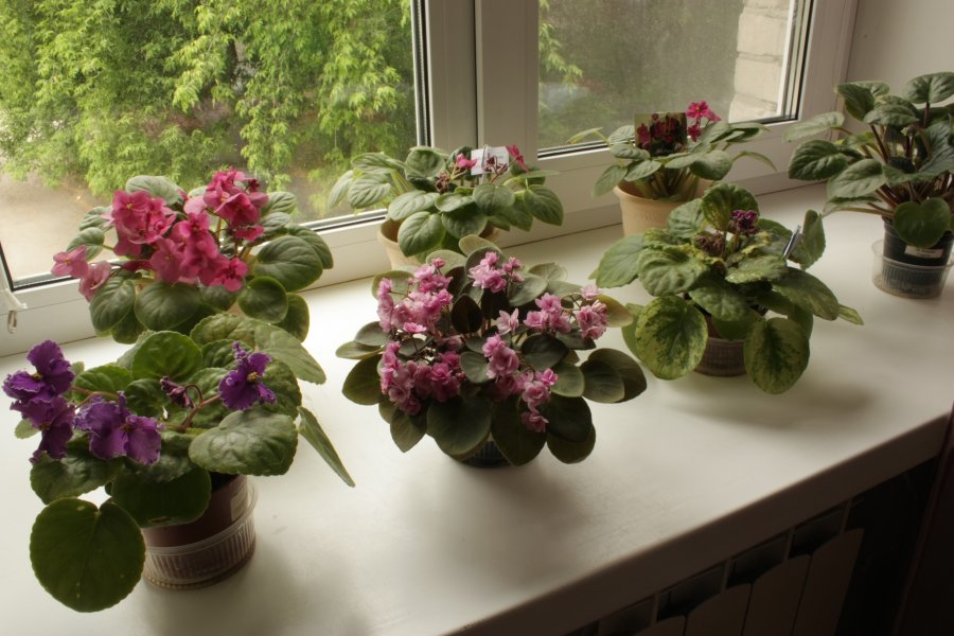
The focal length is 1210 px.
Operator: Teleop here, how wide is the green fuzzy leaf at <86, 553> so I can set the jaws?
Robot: Approximately 0.077 m
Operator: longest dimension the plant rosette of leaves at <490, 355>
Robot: Approximately 0.236 m
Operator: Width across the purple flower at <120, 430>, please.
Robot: Approximately 0.057 m
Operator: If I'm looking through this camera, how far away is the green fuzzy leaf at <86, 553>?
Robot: Approximately 0.787 m
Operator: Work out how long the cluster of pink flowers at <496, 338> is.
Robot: Approximately 0.171 m
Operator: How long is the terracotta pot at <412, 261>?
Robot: Approximately 0.122 m
